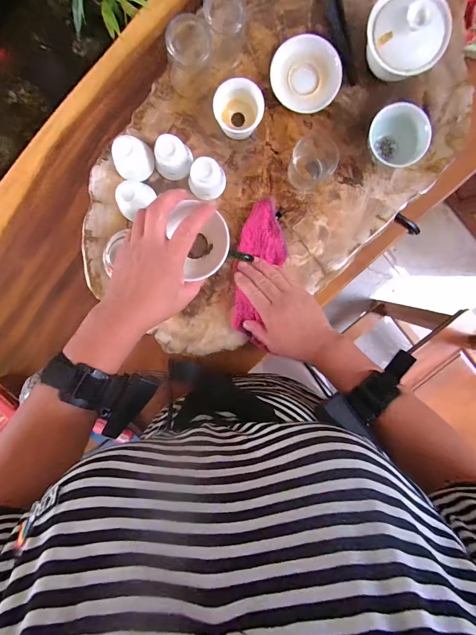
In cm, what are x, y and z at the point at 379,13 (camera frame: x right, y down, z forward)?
(16.2, -34.8, 36.1)

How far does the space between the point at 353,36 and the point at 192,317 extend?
43.2cm

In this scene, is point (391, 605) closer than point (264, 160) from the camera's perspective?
Yes

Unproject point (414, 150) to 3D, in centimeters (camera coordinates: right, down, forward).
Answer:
(23.1, -21.8, 41.2)

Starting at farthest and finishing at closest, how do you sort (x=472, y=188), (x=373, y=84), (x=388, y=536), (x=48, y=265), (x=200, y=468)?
(x=472, y=188) > (x=48, y=265) > (x=373, y=84) > (x=200, y=468) > (x=388, y=536)

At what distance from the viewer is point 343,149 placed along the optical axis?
444mm

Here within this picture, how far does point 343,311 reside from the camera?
130.5 centimetres

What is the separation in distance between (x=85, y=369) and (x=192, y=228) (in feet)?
0.54

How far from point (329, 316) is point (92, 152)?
3.473 feet

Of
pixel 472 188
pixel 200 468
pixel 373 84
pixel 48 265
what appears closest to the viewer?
pixel 200 468

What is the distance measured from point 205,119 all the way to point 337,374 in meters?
0.38

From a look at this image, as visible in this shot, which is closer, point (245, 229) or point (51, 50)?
point (245, 229)

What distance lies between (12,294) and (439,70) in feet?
2.31

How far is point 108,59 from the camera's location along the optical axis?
0.46m

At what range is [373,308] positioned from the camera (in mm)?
1183

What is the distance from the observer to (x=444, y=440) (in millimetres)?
311

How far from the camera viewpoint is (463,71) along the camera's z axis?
42.4cm

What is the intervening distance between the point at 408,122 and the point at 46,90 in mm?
623

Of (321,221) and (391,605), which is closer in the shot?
(391,605)

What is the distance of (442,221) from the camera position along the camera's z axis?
1.22m

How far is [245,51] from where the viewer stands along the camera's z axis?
0.42 meters

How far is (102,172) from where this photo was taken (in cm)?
43.7

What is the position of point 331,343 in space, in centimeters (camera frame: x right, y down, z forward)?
(11.4, 3.1, 38.4)
